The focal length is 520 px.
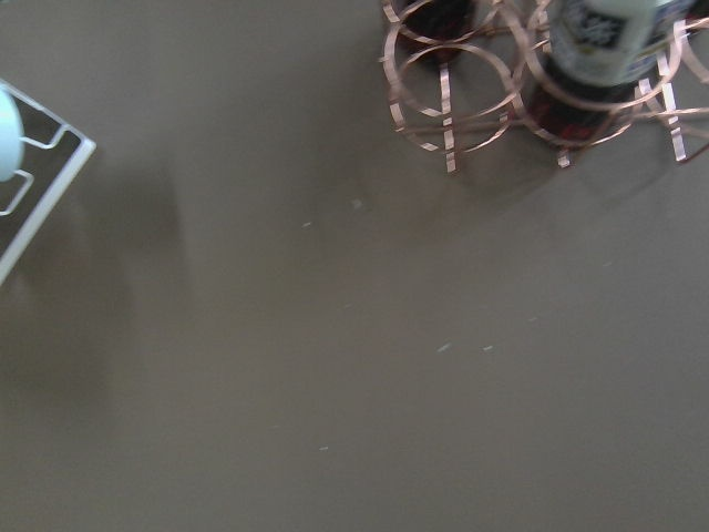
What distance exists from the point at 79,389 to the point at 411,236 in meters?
0.316

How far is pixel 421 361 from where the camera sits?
41.3 centimetres

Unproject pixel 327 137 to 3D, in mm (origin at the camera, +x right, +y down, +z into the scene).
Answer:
(-25, -117, 461)

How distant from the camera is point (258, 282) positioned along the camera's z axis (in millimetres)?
441

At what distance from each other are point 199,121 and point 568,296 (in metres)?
0.361

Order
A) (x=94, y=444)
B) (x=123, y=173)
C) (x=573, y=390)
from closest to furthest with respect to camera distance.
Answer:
(x=573, y=390), (x=94, y=444), (x=123, y=173)

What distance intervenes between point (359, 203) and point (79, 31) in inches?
13.87

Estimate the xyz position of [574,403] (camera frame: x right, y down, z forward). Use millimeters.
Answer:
(170, 105, 399)

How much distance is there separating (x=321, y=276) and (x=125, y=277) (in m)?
0.177

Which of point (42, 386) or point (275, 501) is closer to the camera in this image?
point (275, 501)

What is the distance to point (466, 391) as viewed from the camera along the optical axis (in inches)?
16.02

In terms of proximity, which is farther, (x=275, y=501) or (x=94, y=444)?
(x=94, y=444)

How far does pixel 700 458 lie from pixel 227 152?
46.0 centimetres

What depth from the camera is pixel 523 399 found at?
1.320ft

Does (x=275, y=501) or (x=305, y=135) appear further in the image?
(x=305, y=135)

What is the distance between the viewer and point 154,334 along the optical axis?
44.6cm

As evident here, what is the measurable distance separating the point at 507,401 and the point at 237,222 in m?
0.271

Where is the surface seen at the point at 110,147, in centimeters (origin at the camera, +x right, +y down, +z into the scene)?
(-23.1, -11.4, 48.6)

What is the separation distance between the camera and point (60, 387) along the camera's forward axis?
0.449 m

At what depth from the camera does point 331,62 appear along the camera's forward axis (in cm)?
47.6

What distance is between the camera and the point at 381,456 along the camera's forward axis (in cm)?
40.7

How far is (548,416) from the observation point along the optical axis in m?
0.399

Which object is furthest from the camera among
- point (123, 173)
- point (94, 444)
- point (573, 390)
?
point (123, 173)
